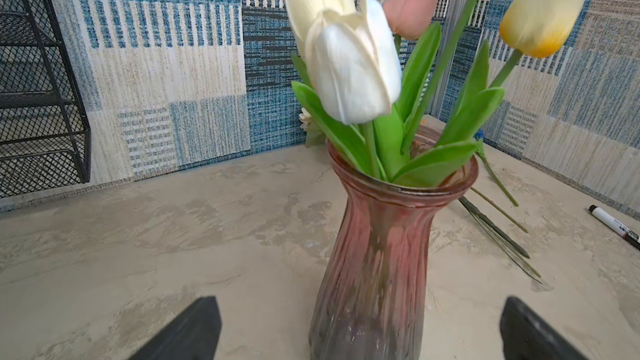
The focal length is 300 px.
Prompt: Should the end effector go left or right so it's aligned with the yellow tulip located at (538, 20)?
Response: right

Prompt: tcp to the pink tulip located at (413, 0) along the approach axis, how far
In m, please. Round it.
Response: 0.15 metres

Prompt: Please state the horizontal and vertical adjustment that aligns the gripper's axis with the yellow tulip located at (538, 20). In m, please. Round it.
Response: 0.09 metres right, 0.07 metres up

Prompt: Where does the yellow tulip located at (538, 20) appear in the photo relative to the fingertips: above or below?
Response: above

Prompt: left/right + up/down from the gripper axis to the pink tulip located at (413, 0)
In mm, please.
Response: 34 millimetres right, 80 millimetres up

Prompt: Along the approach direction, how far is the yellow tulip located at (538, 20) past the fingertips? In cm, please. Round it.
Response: 9 centimetres

